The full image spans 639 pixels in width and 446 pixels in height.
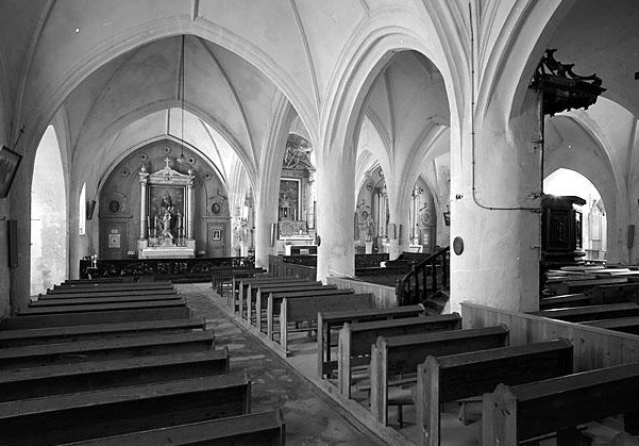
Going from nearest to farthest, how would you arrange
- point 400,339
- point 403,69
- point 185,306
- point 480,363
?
point 480,363
point 400,339
point 185,306
point 403,69

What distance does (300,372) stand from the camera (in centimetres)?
557

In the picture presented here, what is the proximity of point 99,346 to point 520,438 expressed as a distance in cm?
333

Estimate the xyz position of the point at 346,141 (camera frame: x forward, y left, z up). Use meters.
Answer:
(9.94, -0.58, 1.76)

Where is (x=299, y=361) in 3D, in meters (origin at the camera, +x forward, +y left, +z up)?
(6.07, 0.26, -1.82)

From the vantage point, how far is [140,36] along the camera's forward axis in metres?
9.51

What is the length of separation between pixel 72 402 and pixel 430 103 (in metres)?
13.0

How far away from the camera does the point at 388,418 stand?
4086mm

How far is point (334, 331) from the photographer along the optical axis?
26.0 feet

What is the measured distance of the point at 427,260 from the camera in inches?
323

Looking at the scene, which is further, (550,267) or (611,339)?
(550,267)

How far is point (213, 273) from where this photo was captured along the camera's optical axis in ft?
46.4

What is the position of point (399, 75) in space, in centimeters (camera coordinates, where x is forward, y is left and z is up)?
(1298, -225, 417)

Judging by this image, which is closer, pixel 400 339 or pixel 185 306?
pixel 400 339

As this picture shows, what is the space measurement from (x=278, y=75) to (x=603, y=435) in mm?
9007

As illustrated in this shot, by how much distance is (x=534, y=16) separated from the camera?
213 inches

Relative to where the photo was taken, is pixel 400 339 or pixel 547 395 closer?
pixel 547 395

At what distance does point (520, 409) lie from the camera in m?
2.34

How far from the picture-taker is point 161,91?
604 inches

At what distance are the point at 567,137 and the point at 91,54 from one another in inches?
652

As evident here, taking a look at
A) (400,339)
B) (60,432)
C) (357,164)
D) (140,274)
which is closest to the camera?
(60,432)

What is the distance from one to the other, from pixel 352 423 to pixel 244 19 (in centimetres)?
868

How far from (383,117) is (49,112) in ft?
31.1
